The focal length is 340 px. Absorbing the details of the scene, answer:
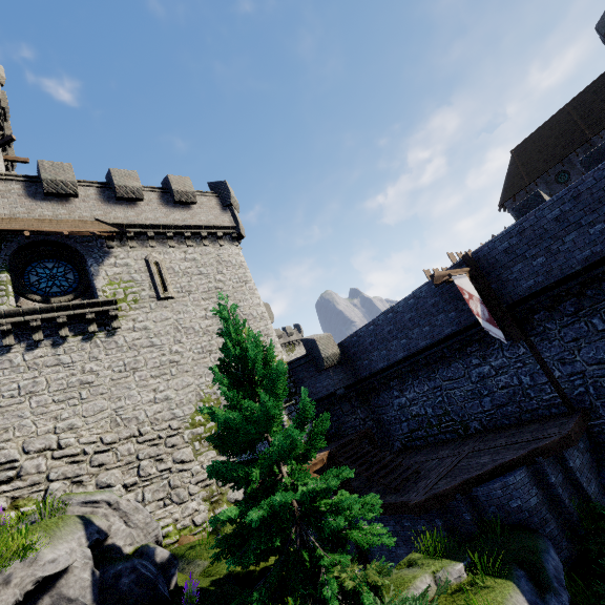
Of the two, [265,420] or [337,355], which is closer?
[265,420]

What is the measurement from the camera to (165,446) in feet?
45.9

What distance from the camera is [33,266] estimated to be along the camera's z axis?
52.1 ft

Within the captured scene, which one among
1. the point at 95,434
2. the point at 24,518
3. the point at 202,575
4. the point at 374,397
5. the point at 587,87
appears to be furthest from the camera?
the point at 587,87

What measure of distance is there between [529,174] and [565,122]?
5696 millimetres

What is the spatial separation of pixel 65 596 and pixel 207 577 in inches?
162

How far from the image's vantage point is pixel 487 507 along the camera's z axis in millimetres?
9893

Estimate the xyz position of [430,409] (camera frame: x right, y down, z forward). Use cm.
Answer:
(649, 543, 1668)

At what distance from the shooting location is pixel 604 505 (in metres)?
10.1

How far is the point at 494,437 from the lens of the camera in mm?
13139

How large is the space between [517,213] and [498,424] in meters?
9.95

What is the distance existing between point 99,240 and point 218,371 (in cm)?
1229

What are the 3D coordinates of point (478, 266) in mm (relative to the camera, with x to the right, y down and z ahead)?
(7251, -1473, 13586)

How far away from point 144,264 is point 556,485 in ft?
63.4

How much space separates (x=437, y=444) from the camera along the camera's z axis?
631 inches

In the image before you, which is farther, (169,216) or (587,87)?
(587,87)

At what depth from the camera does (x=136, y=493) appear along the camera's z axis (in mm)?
12455

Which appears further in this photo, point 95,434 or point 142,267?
point 142,267

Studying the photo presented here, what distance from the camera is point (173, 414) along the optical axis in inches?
589

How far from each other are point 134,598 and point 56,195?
16.9 metres

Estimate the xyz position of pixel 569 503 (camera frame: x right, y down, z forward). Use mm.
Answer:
(8091, 6092, 9717)

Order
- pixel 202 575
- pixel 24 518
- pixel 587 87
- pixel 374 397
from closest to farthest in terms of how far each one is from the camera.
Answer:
pixel 24 518 → pixel 202 575 → pixel 374 397 → pixel 587 87

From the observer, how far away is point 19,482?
435 inches
